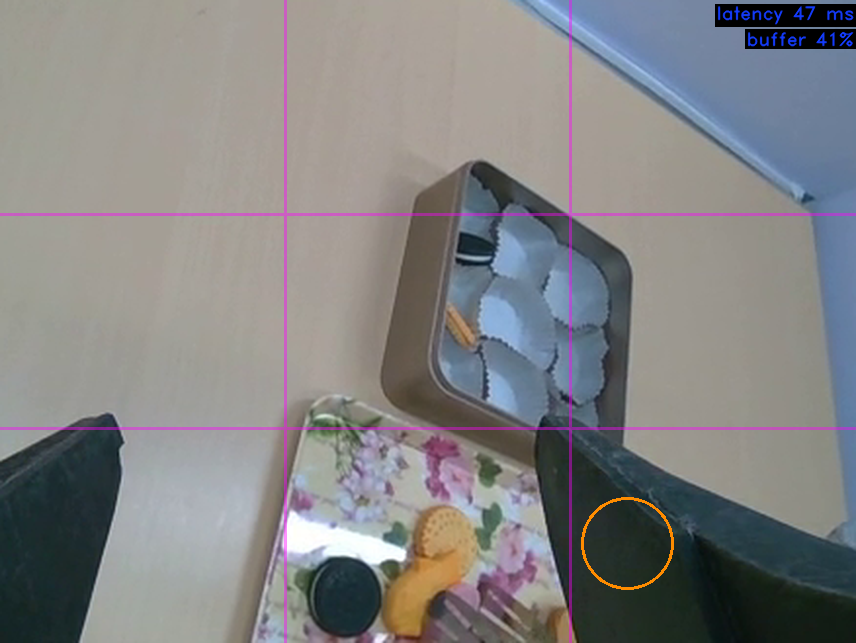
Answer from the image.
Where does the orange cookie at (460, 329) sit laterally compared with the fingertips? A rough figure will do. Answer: It comes to 8 cm to the right.
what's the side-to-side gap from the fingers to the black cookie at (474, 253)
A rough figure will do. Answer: 9 cm to the right or so.
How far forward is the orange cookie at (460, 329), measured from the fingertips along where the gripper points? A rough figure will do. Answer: The orange cookie at (460, 329) is 26 cm ahead.
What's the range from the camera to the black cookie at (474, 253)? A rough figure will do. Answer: 56 cm, roughly.
